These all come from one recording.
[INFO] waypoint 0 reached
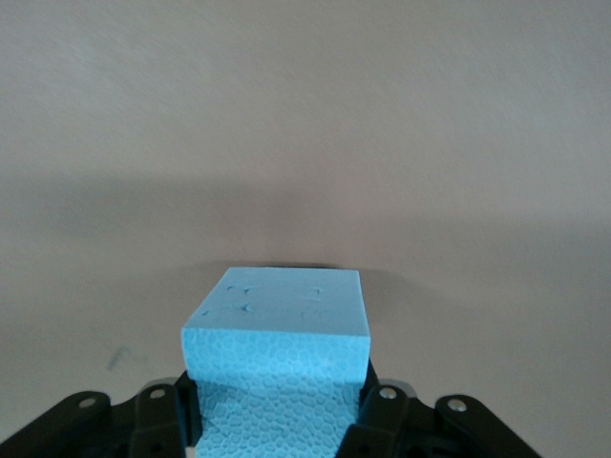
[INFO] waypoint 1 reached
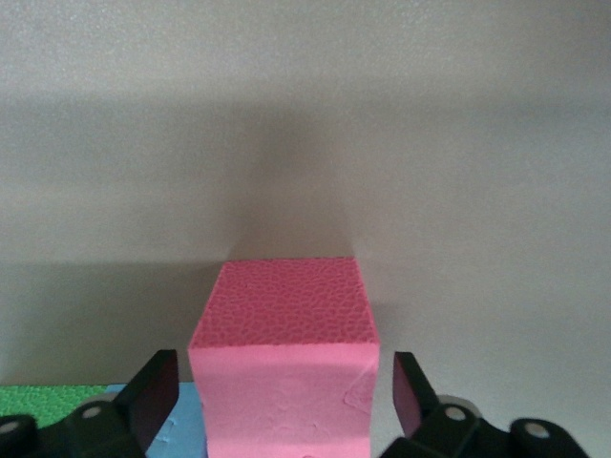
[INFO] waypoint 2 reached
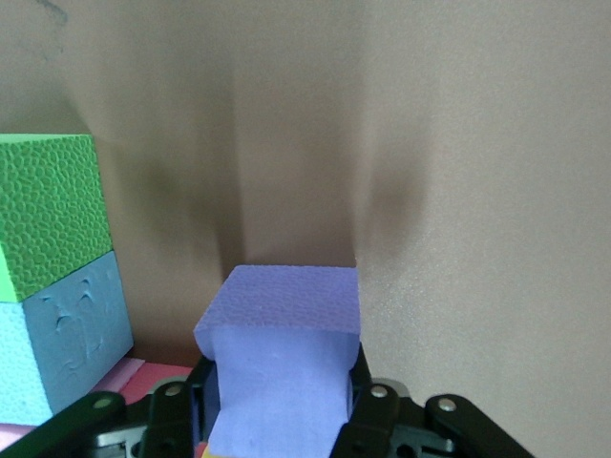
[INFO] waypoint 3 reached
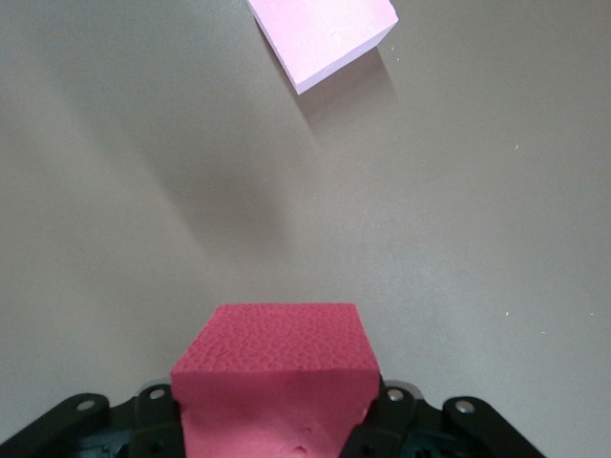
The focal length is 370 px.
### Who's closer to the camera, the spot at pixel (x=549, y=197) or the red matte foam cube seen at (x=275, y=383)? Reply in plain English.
Should be the red matte foam cube seen at (x=275, y=383).

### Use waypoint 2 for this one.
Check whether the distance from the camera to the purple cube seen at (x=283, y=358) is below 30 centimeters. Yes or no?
yes

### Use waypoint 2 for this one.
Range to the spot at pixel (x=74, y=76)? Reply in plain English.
The camera is 17.0 centimeters from the spot at pixel (x=74, y=76).

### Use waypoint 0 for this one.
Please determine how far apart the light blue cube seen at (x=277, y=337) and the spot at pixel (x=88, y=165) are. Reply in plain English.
14.0 centimeters

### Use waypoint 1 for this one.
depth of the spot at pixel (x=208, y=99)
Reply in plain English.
Depth: 13.9 centimeters.

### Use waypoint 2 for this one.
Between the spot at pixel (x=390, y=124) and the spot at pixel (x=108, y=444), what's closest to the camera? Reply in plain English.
Pretty sure it's the spot at pixel (x=108, y=444).

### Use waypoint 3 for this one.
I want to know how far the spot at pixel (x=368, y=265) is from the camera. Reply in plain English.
Depth: 28.7 centimeters.

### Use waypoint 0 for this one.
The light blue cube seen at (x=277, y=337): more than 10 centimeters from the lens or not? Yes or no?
yes

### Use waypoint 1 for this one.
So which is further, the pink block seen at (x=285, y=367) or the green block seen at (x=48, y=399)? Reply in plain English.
I think the green block.

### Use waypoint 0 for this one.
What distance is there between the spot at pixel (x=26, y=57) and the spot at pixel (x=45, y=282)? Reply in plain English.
Estimated: 11.6 centimeters.

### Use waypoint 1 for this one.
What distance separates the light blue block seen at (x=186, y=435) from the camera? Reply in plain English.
16.6 centimeters or so.

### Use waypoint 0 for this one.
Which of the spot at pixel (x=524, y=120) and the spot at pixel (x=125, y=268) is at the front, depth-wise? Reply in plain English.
That would be the spot at pixel (x=524, y=120).

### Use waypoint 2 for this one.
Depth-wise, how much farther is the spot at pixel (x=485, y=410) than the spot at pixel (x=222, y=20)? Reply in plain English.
4.2 centimeters behind.

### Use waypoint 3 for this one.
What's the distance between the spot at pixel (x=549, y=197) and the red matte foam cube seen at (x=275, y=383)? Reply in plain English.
They're about 26.2 centimeters apart.

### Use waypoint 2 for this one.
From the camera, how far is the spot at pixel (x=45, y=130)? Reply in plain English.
Close to 18.0 centimeters.

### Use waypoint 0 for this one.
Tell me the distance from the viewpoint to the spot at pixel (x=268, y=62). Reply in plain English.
The spot at pixel (x=268, y=62) sits about 17.0 centimeters away.

